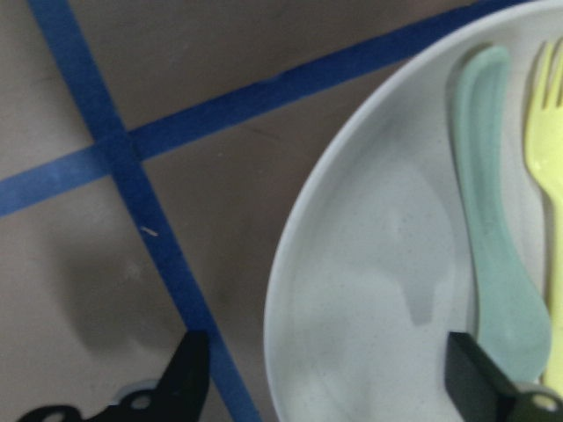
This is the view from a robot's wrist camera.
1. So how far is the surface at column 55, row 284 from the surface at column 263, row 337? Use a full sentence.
Going straight from the surface at column 55, row 284 to the surface at column 263, row 337 covers 0.08 m.
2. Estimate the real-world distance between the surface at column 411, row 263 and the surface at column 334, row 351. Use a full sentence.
The direct distance between the surface at column 411, row 263 and the surface at column 334, row 351 works out to 0.05 m.
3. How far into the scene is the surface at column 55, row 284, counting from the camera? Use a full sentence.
The surface at column 55, row 284 has a depth from the camera of 0.14 m.
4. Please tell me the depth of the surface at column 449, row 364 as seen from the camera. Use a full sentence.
From where the picture was taken, the surface at column 449, row 364 is about 0.13 m away.
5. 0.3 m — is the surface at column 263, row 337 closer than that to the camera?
yes
